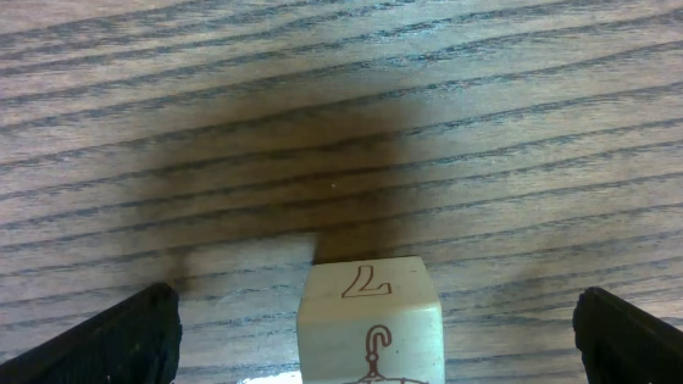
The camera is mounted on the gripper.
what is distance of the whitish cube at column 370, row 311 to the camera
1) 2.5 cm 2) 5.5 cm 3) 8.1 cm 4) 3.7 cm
3) 8.1 cm
